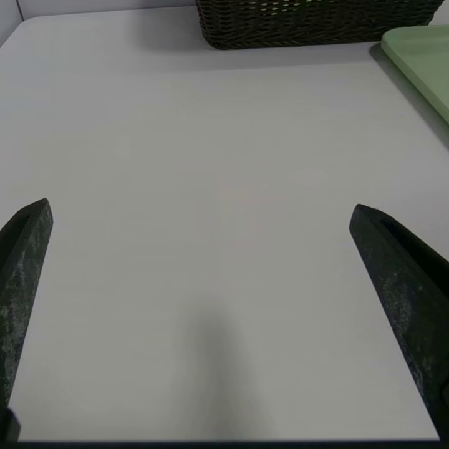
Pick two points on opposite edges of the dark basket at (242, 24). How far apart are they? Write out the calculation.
Actual span ≈ 23.0 cm
Edge pixels: (201, 24), (424, 24)
Span in the image = 424 - 201 = 223 px
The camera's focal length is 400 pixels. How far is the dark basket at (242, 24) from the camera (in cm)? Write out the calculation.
Depth = focal length * actual span / span in the image = 400 * 23.0 / 223 = 41.3 cm
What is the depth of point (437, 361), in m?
0.083
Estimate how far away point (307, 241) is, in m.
0.234
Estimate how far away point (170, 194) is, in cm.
27.1
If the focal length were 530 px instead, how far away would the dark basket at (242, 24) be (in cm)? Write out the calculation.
Depth = focal length * actual span / span in the image = 530 * 23.0 / 223 = 54.7 cm
